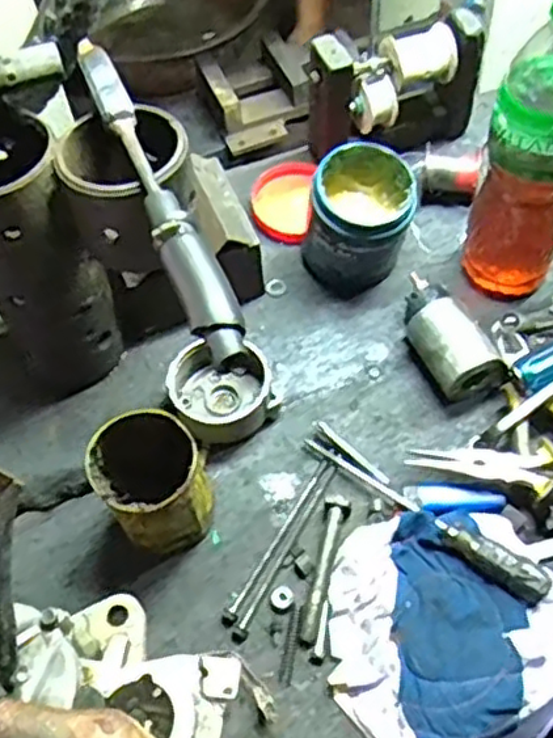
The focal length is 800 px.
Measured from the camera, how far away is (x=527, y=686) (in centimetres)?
54.5

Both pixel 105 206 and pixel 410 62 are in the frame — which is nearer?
pixel 105 206

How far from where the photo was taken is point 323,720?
0.547 meters

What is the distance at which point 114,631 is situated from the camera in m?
0.471

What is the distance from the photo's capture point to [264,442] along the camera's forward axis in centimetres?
65.7

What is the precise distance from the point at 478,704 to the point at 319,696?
4.31 inches

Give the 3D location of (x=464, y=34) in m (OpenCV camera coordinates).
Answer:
(0.162, -0.288, 0.682)

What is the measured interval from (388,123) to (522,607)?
0.436 meters

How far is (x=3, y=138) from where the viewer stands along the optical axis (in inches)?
22.20

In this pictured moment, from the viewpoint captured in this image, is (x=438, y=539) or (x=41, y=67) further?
(x=438, y=539)

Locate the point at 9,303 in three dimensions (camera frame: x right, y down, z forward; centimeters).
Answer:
(-20.1, -5.0, 60.8)

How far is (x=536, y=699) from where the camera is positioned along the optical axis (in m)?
0.541

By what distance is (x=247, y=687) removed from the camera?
0.548 meters

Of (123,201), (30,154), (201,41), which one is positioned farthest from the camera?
(201,41)

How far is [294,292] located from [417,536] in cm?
24.6

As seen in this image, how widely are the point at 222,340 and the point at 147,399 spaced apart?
24.4cm

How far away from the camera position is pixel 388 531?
59.5 centimetres

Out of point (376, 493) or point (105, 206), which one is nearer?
point (105, 206)

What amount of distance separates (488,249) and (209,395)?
0.270 meters

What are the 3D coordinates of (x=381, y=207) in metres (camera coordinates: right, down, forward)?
(0.092, -0.140, 0.691)

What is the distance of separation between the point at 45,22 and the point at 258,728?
510 millimetres

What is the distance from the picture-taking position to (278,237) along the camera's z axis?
0.753 metres

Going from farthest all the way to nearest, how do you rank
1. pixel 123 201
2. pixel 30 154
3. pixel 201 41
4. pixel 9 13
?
1. pixel 201 41
2. pixel 9 13
3. pixel 30 154
4. pixel 123 201
